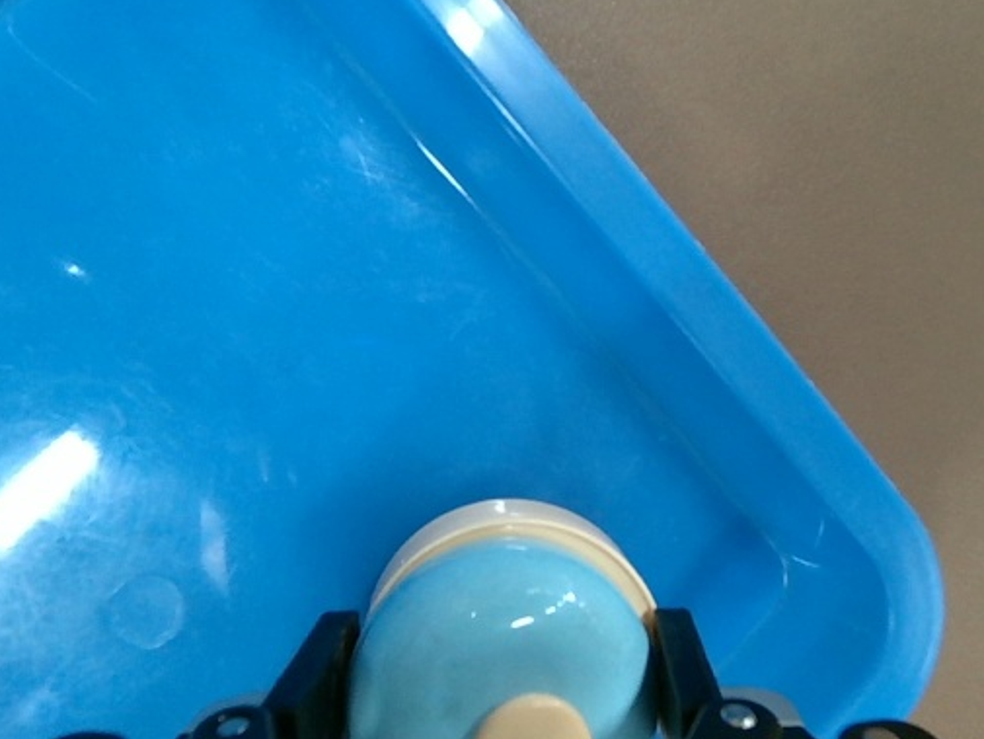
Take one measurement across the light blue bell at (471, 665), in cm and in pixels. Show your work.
Real size ≈ 5.5 cm
Edges: (353, 665), (651, 665)
Size in the image = 651 - 353 = 298 px
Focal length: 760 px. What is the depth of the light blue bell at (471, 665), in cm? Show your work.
Distance from the camera = focal length × real size / size in the image = 760 × 5.5 / 298 = 14.0 cm
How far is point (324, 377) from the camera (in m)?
0.167
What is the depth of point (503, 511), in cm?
15.7
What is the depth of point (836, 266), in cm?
19.3
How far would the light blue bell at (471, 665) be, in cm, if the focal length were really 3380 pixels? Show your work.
Distance from the camera = focal length × real size / size in the image = 3380 × 5.5 / 298 = 62.4 cm
